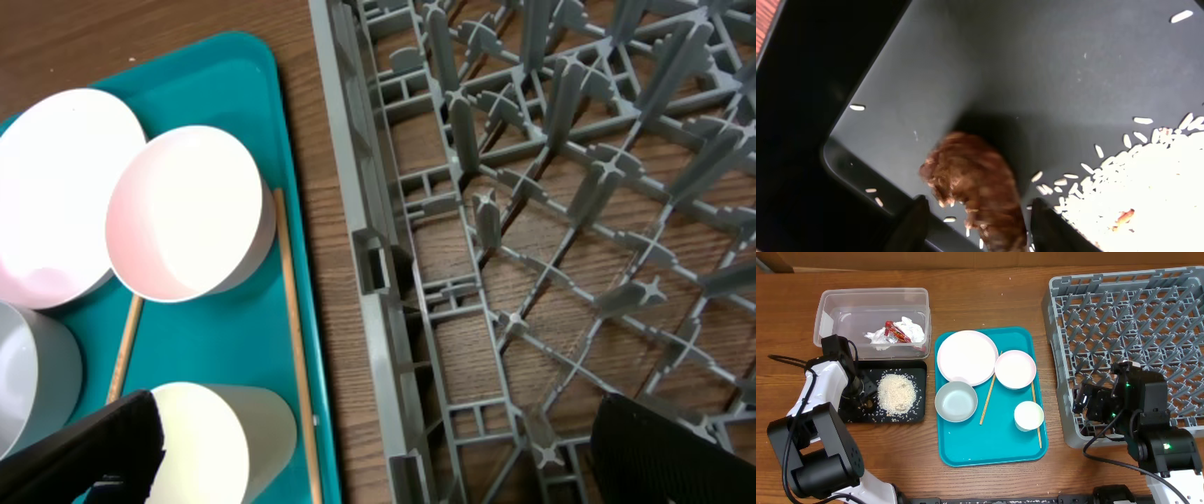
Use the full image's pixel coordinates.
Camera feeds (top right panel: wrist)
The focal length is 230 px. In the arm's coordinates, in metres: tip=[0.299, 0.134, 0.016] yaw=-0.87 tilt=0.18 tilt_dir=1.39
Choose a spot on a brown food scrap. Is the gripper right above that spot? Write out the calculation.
Brown food scrap: pixel (969, 183)
Going straight down, the gripper lands at: (978, 207)
Offset right in the image ~ -0.003 m
Offset up in the image ~ 0.013 m
Image right, in the arm's axes = (cos(yaw), sin(yaw)) = (cos(-0.87), sin(-0.87)) = (0.645, -0.764)
Image up, in the arm's axes = (-sin(yaw), cos(yaw)) = (0.764, 0.645)
Move = offset right * image right + offset up * image up = -0.003 * (0.645, -0.764) + 0.013 * (0.764, 0.645) = (0.008, 0.011) m
New position = tip + move = (0.299, 0.134) + (0.008, 0.011) = (0.307, 0.145) m
Distance to move = sqrt(0.008**2 + 0.011**2) = 0.014 m
Lined up (within 0.02 m)? 0.014 < 0.02, so yes
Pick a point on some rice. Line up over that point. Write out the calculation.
Rice: pixel (1155, 174)
Going straight down, the gripper lands at: (978, 207)
Offset right in the image ~ 0.077 m
Offset up in the image ~ 0.011 m
Image right, in the arm's axes = (cos(yaw), sin(yaw)) = (cos(-0.87), sin(-0.87)) = (0.645, -0.764)
Image up, in the arm's axes = (-sin(yaw), cos(yaw)) = (0.764, 0.645)
Move = offset right * image right + offset up * image up = 0.077 * (0.645, -0.764) + 0.011 * (0.764, 0.645) = (0.058, -0.052) m
New position = tip + move = (0.299, 0.134) + (0.058, -0.052) = (0.357, 0.082) m
Distance to move = sqrt(0.058**2 + (-0.052)**2) = 0.078 m
Lined up before the move (within 0.02 m)? 0.078 >= 0.02, so no
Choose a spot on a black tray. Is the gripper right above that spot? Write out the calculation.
Black tray: pixel (1050, 77)
Going straight down, the gripper lands at: (978, 207)
Offset right in the image ~ 0.027 m
Offset up in the image ~ 0.053 m
Image right, in the arm's axes = (cos(yaw), sin(yaw)) = (cos(-0.87), sin(-0.87)) = (0.645, -0.764)
Image up, in the arm's axes = (-sin(yaw), cos(yaw)) = (0.764, 0.645)
Move = offset right * image right + offset up * image up = 0.027 * (0.645, -0.764) + 0.053 * (0.764, 0.645) = (0.058, 0.014) m
New position = tip + move = (0.299, 0.134) + (0.058, 0.014) = (0.357, 0.148) m
Distance to move = sqrt(0.058**2 + 0.014**2) = 0.060 m
Lined up (within 0.02 m)? 0.060 >= 0.02, so no
